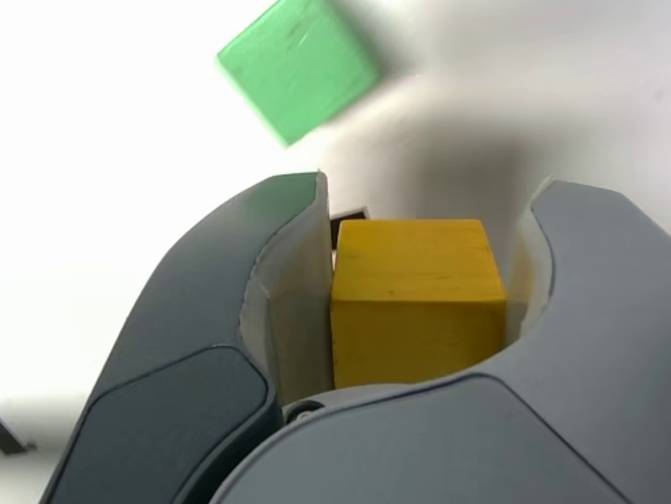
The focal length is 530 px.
**Question:** How wide is the green cube, so I know how far to open the claw?
**Answer:** The green cube is roughly 4.1 cm across.

**Question:** Depth reading at the green cube?
**Answer:** The scene depth at the green cube is 17.1 cm.

